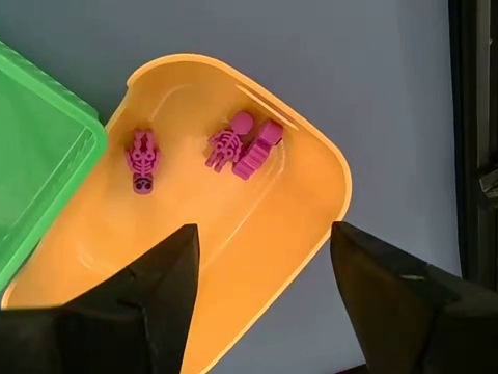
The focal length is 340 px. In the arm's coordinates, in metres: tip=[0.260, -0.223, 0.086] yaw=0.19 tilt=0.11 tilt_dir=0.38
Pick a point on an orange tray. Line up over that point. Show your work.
Orange tray: at (265, 217)
Going straight down, the gripper lands at: (236, 172)
Error right in the picture: about 0.016 m
Error up in the picture: about -0.027 m
Picture right, in the arm's axes = (cos(yaw), sin(yaw)) = (cos(0.19), sin(0.19)) = (0.982, 0.189)
Picture up, in the arm's axes = (-sin(yaw), cos(yaw)) = (-0.189, 0.982)
Move = error right * picture right + error up * picture up = 0.016 * (0.982, 0.189) + (-0.027) * (-0.189, 0.982) = (0.021, -0.023) m
Target = tip + move = (0.260, -0.223) + (0.021, -0.023) = (0.281, -0.246) m
Length of the move = sqrt(0.021^2 + (-0.023)^2) = 0.031 m
Lined up already (within 0.02 m)? 0.031 >= 0.02, so no
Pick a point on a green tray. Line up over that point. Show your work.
Green tray: at (3, 136)
Going straight down, the gripper lands at: (236, 172)
Error right in the picture: about -0.119 m
Error up in the picture: about 0.021 m
Picture right, in the arm's axes = (cos(yaw), sin(yaw)) = (cos(0.19), sin(0.19)) = (0.982, 0.189)
Picture up, in the arm's axes = (-sin(yaw), cos(yaw)) = (-0.189, 0.982)
Move = error right * picture right + error up * picture up = -0.119 * (0.982, 0.189) + 0.021 * (-0.189, 0.982) = (-0.121, -0.002) m
Target = tip + move = (0.260, -0.223) + (-0.121, -0.002) = (0.139, -0.225) m
Length of the move = sqrt((-0.121)^2 + (-0.002)^2) = 0.121 m
Lined up already (within 0.02 m)? 0.121 >= 0.02, so no
